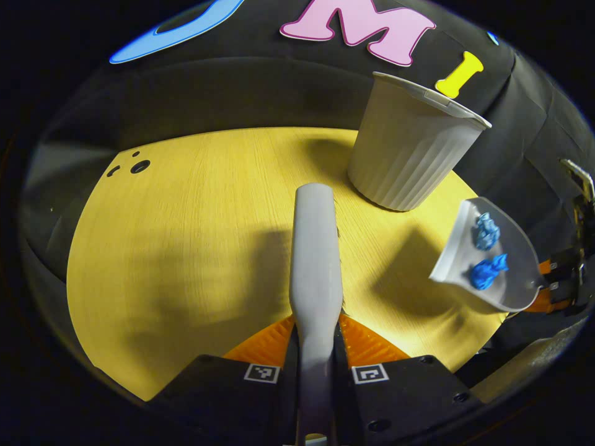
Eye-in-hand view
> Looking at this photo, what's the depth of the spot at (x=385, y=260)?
Looks like 25.4 cm.
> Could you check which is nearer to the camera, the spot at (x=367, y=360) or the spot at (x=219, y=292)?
It's the spot at (x=367, y=360).
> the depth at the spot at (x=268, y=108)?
Its depth is about 37.6 cm.
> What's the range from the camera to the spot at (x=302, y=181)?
Depth: 33.6 cm.
